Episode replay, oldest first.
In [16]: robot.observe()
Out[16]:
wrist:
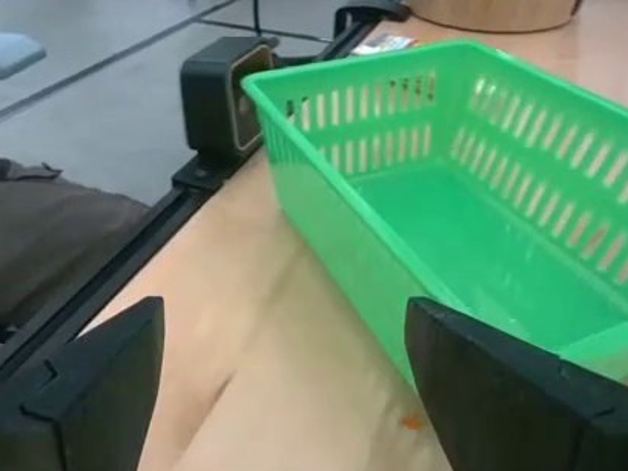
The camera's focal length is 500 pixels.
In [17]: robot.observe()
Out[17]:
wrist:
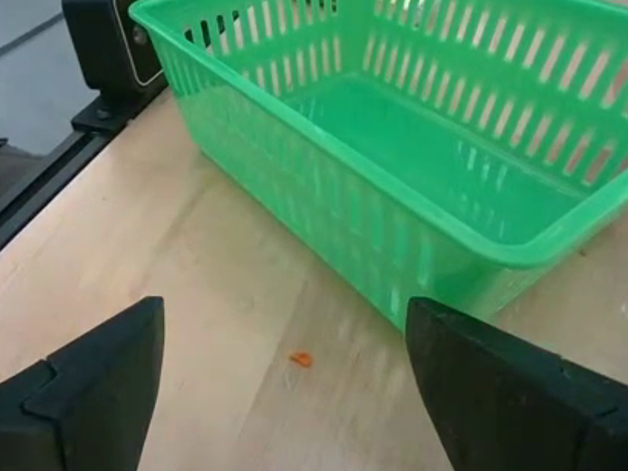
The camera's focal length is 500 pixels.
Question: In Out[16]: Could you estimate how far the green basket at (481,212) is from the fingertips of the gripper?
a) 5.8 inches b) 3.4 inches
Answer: a)

